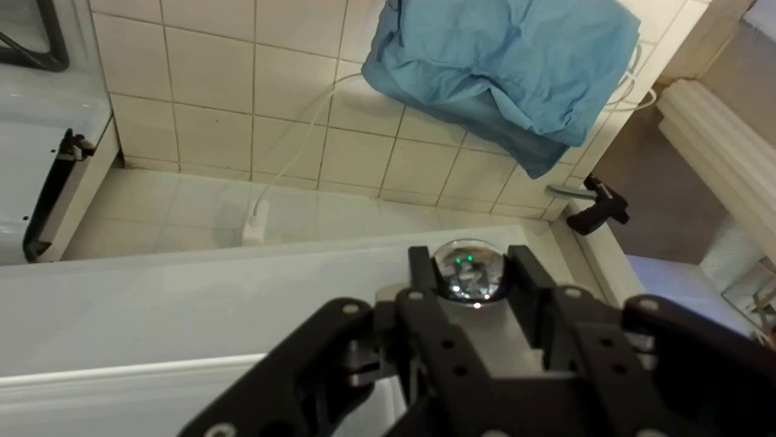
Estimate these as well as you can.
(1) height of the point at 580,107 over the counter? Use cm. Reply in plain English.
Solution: The point at 580,107 is 8.3 cm above the counter.
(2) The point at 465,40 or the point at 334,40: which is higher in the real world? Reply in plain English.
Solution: Of the point at 465,40 and the point at 334,40, the point at 465,40 is higher.
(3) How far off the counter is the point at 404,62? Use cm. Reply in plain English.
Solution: Measured up from the counter, the point at 404,62 is at 7.9 cm.
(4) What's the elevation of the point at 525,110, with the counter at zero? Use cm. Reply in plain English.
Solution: Relative to the counter, the height of the point at 525,110 is 7.8 cm.
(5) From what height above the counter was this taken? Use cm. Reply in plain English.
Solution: The camera is 60.4 cm above the counter.
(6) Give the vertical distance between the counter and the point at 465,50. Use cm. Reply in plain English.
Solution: Relative to the counter, the height of the point at 465,50 is 5.7 cm.
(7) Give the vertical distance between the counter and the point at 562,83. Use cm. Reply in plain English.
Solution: Measured up from the counter, the point at 562,83 is at 6.6 cm.
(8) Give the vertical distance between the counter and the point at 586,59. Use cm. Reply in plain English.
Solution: Relative to the counter, the height of the point at 586,59 is 6.3 cm.
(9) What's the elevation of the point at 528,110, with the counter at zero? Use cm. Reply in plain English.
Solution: Relative to the counter, the height of the point at 528,110 is 7.7 cm.
